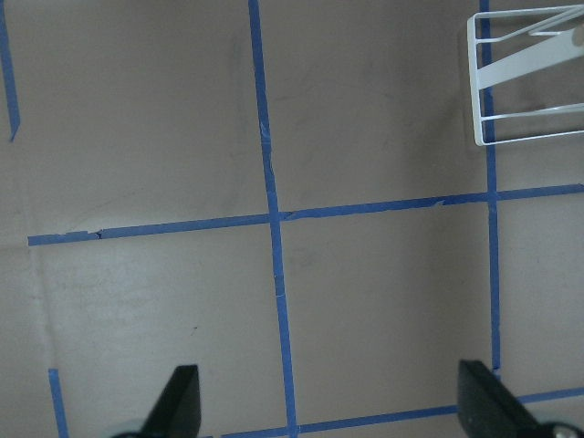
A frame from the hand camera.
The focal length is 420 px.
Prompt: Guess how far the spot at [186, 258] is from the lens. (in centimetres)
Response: 44.7

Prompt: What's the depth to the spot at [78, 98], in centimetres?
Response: 42.0

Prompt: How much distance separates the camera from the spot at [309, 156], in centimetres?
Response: 44.4

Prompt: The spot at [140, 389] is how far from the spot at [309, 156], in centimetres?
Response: 31.0

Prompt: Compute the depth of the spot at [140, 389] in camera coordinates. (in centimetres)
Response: 45.9

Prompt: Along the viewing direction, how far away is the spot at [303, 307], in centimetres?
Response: 46.2

